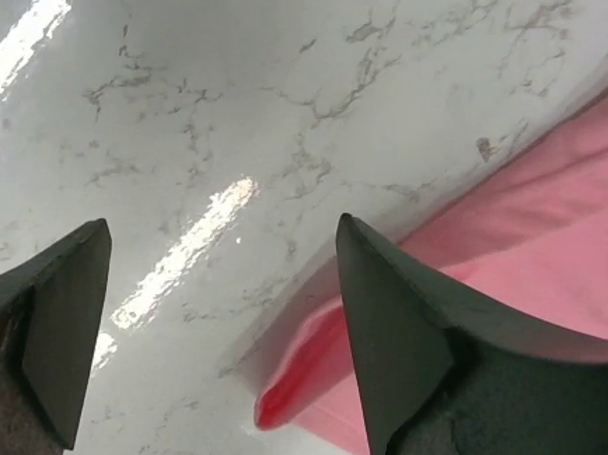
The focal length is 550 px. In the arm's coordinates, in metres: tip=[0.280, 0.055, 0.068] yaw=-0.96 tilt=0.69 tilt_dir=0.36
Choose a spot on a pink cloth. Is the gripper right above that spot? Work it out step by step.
Pink cloth: pixel (559, 238)
Spot straight below the gripper: (191, 183)
Gap right in the picture ~ 0.160 m
Gap up in the picture ~ -0.033 m
Picture right, in the arm's axes = (cos(yaw), sin(yaw)) = (cos(-0.96), sin(-0.96)) = (0.574, -0.819)
Picture up, in the arm's axes = (-sin(yaw), cos(yaw)) = (0.819, 0.574)
Move = gap right * picture right + gap up * picture up = 0.160 * (0.574, -0.819) + (-0.033) * (0.819, 0.574) = (0.065, -0.150) m
New position = tip + move = (0.280, 0.055) + (0.065, -0.150) = (0.345, -0.095) m
Length of the move = sqrt(0.065**2 + (-0.150)**2) = 0.163 m
Lined up (within 0.02 m)? 0.163 >= 0.02, so no
